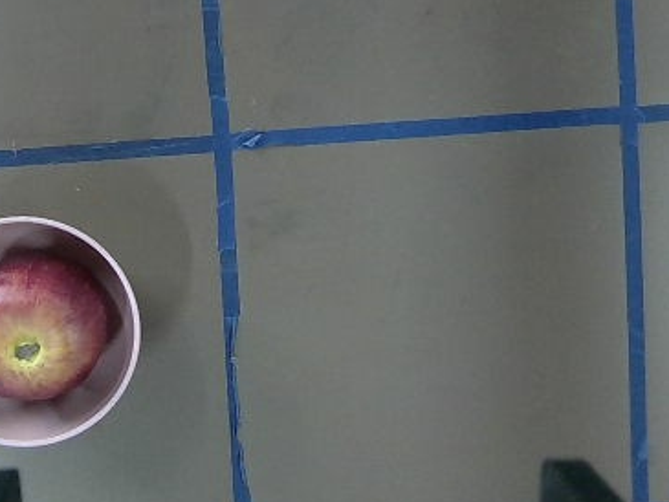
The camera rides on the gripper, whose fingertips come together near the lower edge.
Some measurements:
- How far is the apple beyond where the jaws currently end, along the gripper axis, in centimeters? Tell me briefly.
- 26 cm more.
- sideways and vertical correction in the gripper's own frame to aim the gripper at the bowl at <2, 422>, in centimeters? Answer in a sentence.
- You'd move 13 cm left and 10 cm down.
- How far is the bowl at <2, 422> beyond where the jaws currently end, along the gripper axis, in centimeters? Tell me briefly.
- 28 cm more.
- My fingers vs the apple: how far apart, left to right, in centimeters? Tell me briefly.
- 10 cm left, roughly.
